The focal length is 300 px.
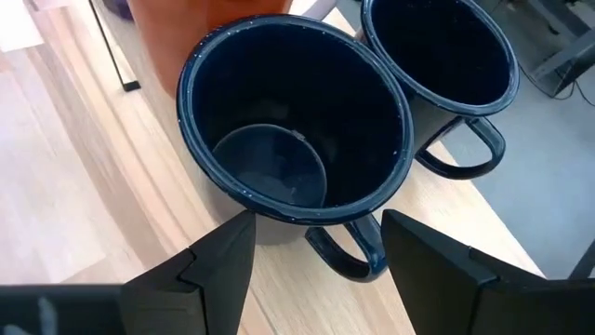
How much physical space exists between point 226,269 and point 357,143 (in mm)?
118

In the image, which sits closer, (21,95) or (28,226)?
(28,226)

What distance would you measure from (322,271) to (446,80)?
0.529 ft

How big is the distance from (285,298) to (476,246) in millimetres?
151

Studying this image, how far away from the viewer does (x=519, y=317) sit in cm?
5.1

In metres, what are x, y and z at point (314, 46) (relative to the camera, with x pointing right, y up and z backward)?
(0.009, 0.065, -0.158)

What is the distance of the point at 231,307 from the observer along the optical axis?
78 mm

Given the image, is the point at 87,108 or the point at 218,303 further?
the point at 87,108

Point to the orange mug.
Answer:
[205,14]

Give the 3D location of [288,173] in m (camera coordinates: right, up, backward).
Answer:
(-0.005, -0.002, -0.199)

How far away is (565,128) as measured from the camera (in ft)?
6.485

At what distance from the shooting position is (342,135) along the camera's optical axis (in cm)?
18.4

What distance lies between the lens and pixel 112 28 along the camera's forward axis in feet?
0.733

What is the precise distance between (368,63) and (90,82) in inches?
13.75

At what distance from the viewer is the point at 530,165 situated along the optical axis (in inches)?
69.16

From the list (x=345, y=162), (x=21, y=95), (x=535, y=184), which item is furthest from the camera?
(x=535, y=184)

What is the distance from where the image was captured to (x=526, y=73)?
2.038 m

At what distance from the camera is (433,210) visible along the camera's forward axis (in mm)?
230
